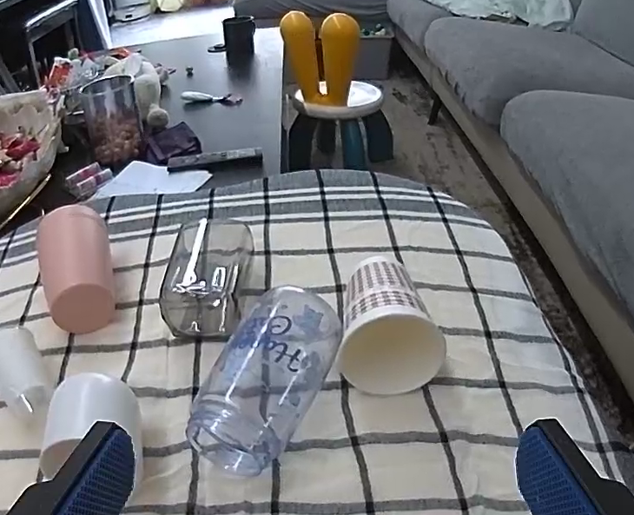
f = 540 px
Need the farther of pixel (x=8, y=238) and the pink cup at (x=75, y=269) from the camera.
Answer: pixel (x=8, y=238)
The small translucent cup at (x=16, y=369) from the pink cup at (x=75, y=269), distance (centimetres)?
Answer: 10.1 cm
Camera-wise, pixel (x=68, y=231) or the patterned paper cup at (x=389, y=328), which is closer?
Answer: the patterned paper cup at (x=389, y=328)
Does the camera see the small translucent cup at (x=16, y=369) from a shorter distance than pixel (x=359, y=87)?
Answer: yes
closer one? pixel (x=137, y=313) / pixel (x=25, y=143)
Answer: pixel (x=137, y=313)
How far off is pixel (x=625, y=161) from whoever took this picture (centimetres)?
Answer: 81.5 cm
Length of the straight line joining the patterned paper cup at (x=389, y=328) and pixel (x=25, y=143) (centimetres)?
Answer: 69.7 cm
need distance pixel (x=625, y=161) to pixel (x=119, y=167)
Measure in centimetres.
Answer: 87.6 cm
